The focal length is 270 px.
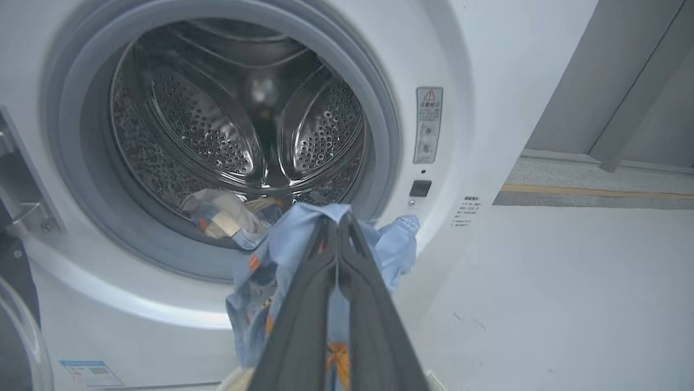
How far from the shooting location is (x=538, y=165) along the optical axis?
1341 mm

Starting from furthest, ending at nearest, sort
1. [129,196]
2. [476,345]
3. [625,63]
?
[625,63]
[476,345]
[129,196]

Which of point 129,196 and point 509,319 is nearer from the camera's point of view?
point 129,196

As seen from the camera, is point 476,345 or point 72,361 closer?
point 72,361

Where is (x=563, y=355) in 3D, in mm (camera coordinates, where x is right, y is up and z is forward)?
(569, -444, 666)

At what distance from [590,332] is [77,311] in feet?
3.790

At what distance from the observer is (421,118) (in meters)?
0.256

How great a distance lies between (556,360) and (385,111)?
830mm

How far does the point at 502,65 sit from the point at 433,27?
75mm

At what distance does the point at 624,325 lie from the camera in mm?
761

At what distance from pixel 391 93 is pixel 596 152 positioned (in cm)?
187.2

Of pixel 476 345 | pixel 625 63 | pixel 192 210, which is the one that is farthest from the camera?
pixel 625 63

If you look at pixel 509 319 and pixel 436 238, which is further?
pixel 509 319

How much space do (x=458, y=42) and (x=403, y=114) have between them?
72mm

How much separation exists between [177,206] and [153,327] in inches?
6.69

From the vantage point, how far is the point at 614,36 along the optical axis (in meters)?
1.133

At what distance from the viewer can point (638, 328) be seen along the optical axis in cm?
75.5

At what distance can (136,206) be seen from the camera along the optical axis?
31.3 cm

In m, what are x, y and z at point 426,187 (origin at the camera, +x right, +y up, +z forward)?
(0.093, -0.001, 0.311)

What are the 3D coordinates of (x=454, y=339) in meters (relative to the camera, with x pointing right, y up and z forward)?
(0.275, -0.391, 0.671)

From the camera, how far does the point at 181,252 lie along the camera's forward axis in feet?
1.134

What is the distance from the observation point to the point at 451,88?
23.6 centimetres

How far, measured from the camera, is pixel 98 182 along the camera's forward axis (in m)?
0.263
